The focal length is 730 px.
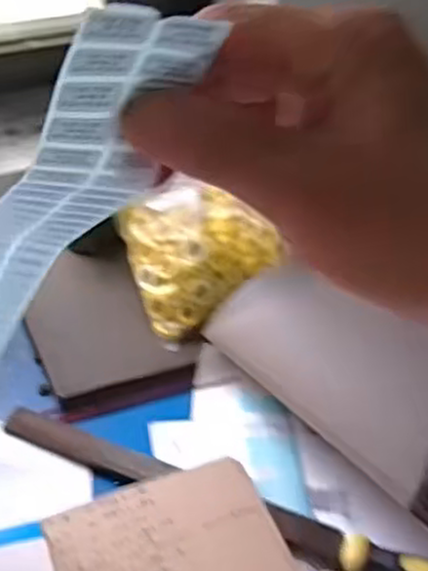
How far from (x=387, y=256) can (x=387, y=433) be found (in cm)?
37.4

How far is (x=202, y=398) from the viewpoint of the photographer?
585mm

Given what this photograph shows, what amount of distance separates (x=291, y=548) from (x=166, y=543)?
86mm

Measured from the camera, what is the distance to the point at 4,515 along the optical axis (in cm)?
48.4

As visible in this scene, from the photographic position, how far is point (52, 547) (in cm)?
46.6

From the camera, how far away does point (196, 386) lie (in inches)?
23.33

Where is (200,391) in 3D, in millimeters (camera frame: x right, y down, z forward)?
(-13, 85, 590)

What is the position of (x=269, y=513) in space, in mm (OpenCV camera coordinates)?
(35, 155, 505)

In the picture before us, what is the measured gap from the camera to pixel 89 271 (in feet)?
2.191

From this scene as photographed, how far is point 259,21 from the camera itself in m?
0.211

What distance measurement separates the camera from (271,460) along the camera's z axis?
55.3cm

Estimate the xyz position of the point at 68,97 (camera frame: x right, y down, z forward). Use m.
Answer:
(-0.042, -0.053, 0.205)

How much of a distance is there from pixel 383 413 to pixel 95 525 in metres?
0.228

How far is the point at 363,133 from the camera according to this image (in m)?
0.201

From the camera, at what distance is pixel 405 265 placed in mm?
208
